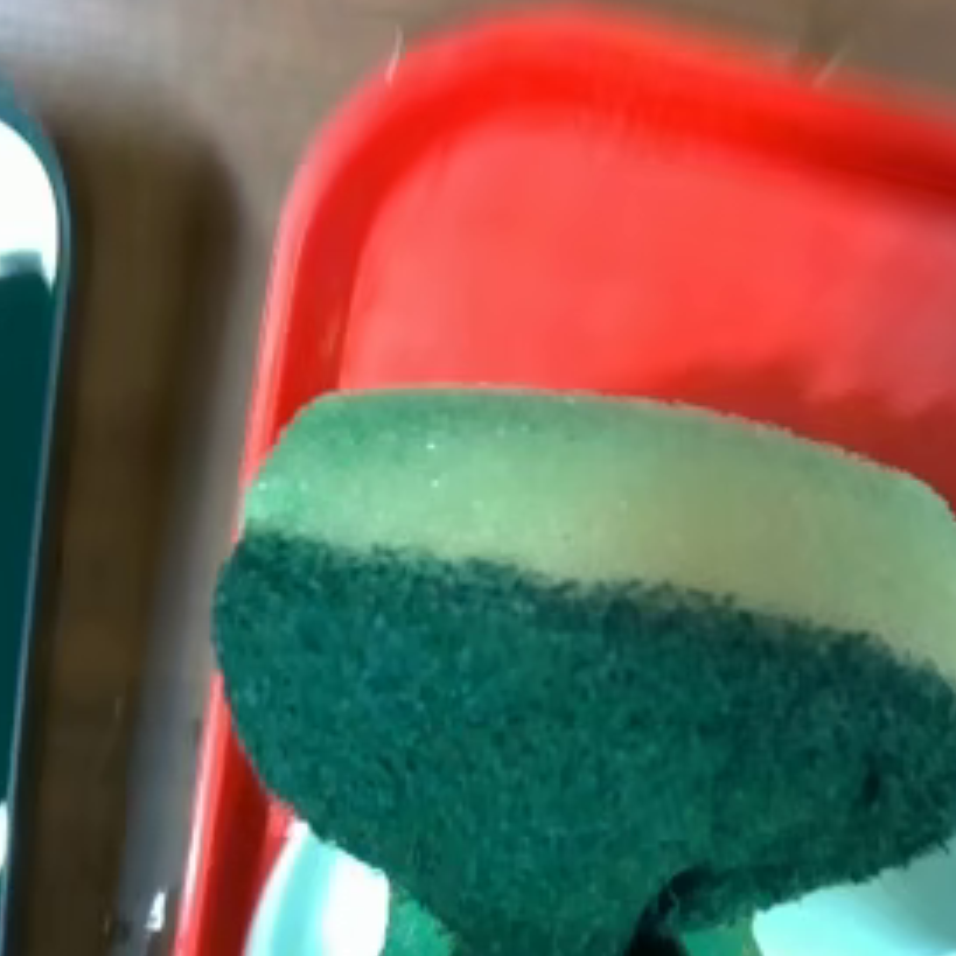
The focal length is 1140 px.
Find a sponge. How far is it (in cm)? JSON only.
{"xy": [618, 646], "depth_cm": 6.7}
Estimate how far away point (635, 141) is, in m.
0.20
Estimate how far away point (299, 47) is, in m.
0.20
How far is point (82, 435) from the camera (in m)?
0.21
